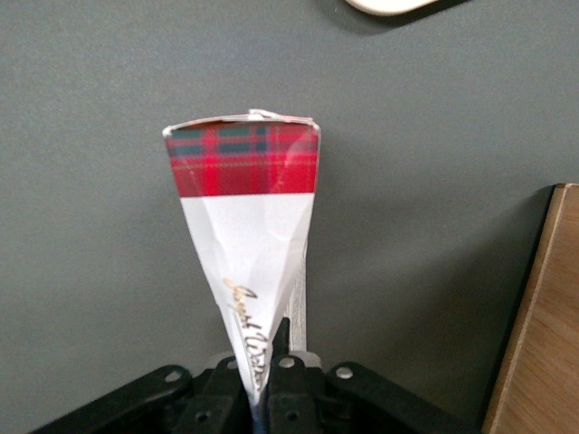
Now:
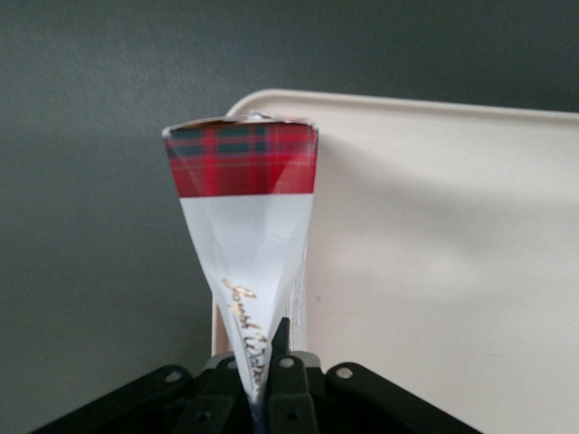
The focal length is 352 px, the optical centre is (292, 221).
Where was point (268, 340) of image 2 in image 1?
moved
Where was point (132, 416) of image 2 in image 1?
on the gripper
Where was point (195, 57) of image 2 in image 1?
out of view
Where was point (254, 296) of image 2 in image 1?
moved
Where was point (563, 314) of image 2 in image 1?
out of view
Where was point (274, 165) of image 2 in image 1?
moved
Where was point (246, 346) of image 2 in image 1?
moved
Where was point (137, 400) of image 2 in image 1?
on the gripper
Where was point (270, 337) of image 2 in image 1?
moved
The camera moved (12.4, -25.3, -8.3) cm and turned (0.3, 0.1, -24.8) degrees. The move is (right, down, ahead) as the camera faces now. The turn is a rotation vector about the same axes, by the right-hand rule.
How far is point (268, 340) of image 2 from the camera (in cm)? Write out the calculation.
In image 1: it moved, so can't triangulate
Depth ≈ 11.1 cm
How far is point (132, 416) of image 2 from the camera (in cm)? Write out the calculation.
In image 1: it moves with the camera, so can't triangulate
Depth ≈ 9.3 cm
